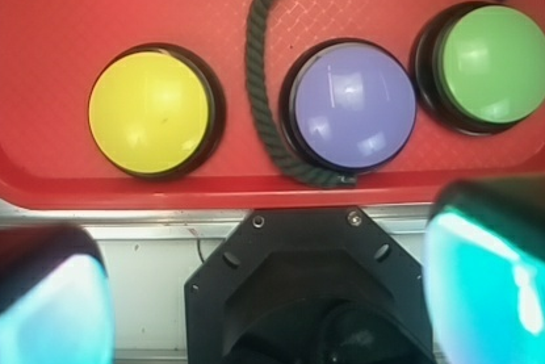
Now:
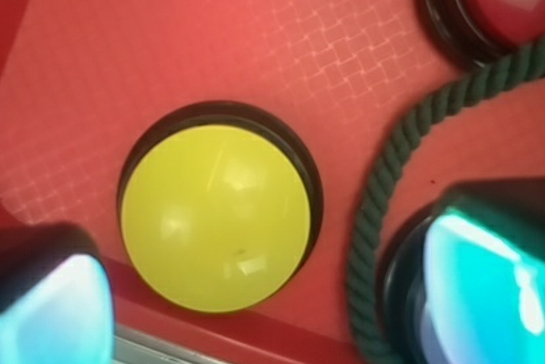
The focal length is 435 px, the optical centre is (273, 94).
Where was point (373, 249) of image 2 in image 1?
[267, 103]
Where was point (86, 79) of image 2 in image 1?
[49, 71]
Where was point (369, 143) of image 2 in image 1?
[240, 39]
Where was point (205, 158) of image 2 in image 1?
[127, 77]
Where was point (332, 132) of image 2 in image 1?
[214, 41]
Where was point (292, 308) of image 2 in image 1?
[233, 162]
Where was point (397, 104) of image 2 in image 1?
[248, 7]
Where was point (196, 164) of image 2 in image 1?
[124, 83]
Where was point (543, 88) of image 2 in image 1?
out of view
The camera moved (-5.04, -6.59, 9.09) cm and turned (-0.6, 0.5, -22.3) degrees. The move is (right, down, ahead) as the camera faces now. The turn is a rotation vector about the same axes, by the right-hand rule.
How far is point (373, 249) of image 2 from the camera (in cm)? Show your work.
Same point in image 1: (267, 103)
Lens distortion: small
Without the rotation = (267, 103) rotated by (0.6, -0.5, 22.3) degrees = (261, 95)
Parallax in y = 95 - 249 = -154 px
Pixels from centre = 95 - 94 = 1 px
Depth = (focal length * move down - pixels from centre * move ahead) / parallax = (435 * (-6.59) - 1 * 9.09) / (-154) = (-2866.65 - 9.09) / (-154) = -2875.74 / (-154) = 18.7 cm
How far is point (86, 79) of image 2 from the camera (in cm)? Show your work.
Same point in image 1: (49, 71)
Lens distortion: small
Without the rotation = (49, 71) rotated by (0.6, -0.5, 22.3) degrees = (70, -18)
Parallax in y = -18 - 79 = -97 px
Pixels from centre = -18 - 94 = -112 px
Depth = (focal length * move down - pixels from centre * move ahead) / parallax = (435 * (-6.59) - (-112) * 9.09) / (-97) = (-2866.65 - (-1018.08)) / (-97) = -1848.57 / (-97) = 19.1 cm
